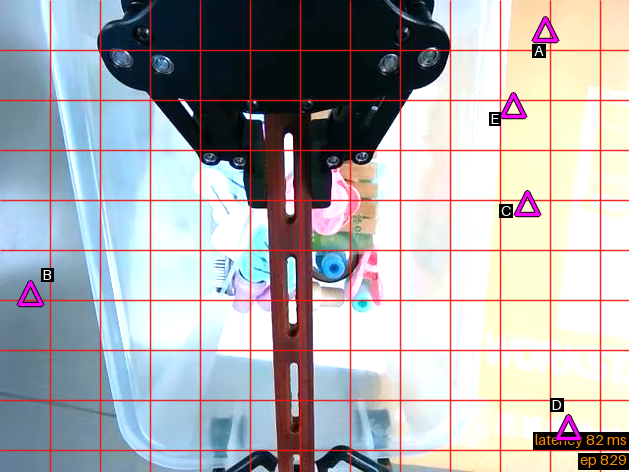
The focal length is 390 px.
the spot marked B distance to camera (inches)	37.6
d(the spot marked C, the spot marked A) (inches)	9.3
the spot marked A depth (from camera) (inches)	20.0
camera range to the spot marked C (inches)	19.9
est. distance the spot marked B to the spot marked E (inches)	44.1
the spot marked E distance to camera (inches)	19.9
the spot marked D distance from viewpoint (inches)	19.8
